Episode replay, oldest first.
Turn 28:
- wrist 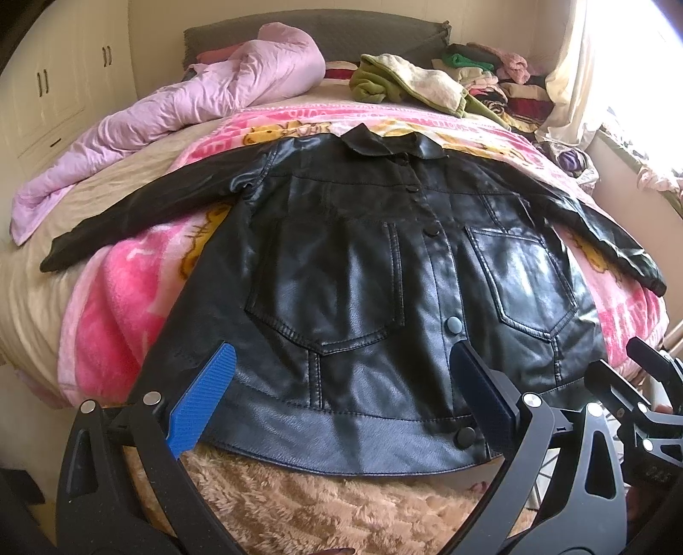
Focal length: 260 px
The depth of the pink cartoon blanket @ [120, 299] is 19 centimeters.
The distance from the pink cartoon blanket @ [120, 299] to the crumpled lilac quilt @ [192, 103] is 77 centimeters.
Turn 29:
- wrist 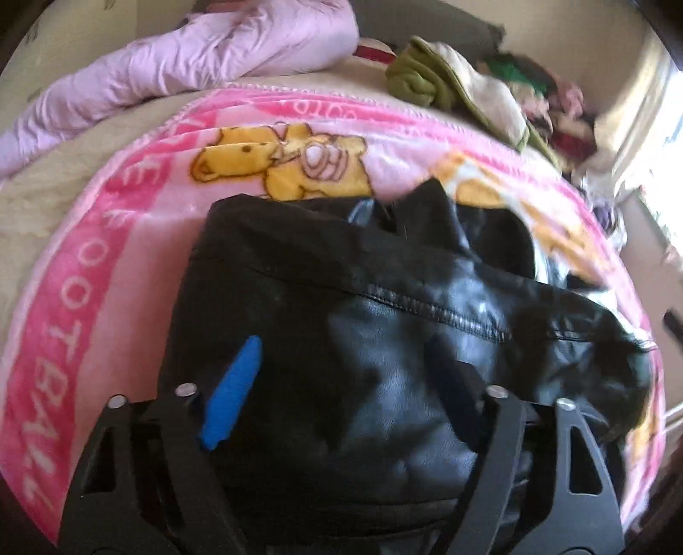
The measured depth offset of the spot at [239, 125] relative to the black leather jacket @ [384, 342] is 17 centimeters.
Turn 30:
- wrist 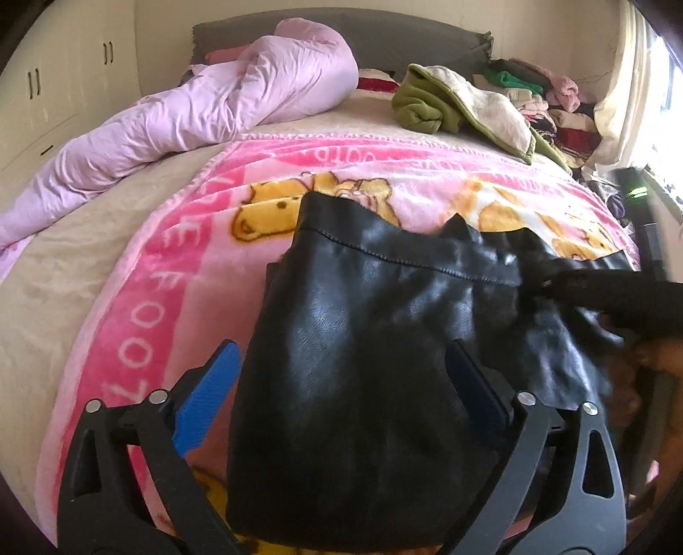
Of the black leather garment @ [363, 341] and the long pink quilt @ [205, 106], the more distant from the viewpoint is the long pink quilt.
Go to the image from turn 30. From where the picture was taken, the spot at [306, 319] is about 14 centimeters away.
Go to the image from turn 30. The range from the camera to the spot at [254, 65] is 54 centimeters.
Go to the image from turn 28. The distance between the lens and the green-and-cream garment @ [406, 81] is 83 centimeters.
